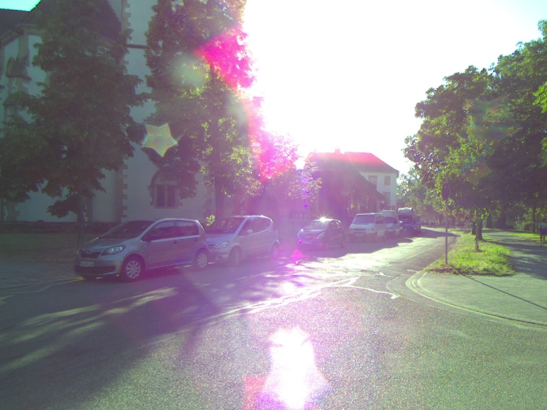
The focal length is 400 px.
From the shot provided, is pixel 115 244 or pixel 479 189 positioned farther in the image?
pixel 479 189

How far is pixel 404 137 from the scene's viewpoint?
44.7 metres

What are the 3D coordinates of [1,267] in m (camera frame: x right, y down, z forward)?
(-6.79, 1.52, 10.57)

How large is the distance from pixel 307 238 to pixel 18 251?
11323 mm

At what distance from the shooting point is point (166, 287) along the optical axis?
858 centimetres

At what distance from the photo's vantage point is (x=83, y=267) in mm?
9416

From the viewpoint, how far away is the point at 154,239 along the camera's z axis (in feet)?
33.7

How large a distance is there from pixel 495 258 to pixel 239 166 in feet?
38.3

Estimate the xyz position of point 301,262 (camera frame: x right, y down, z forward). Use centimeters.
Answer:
(94, 182, 1310)

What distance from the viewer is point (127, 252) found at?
9782 mm

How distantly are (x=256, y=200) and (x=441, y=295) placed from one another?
68.6ft

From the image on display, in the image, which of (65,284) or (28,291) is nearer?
(28,291)

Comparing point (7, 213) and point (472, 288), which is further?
point (7, 213)

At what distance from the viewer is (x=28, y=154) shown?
12244mm

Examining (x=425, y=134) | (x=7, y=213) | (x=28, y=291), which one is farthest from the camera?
(x=425, y=134)

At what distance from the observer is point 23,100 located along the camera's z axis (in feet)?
44.5

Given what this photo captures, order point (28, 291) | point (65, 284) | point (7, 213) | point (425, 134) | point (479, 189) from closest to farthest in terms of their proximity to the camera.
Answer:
point (28, 291)
point (65, 284)
point (479, 189)
point (7, 213)
point (425, 134)

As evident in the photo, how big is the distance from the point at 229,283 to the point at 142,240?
8.65 ft

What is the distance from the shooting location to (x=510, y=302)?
24.8ft

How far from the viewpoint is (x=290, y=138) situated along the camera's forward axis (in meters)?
26.9

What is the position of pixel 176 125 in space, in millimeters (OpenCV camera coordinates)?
(-4440, -3526, 19012)

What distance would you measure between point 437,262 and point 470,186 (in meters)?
8.21

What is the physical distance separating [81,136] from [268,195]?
1437 centimetres
